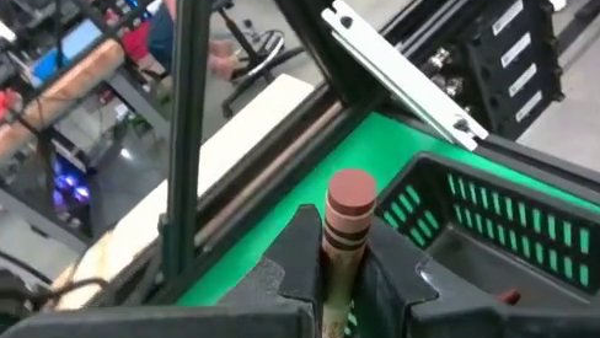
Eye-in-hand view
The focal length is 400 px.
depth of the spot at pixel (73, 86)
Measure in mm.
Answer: Roughly 1167 mm.
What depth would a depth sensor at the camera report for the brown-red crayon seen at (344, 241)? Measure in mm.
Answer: Roughly 78 mm.
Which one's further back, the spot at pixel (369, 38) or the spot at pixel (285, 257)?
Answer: The spot at pixel (369, 38).
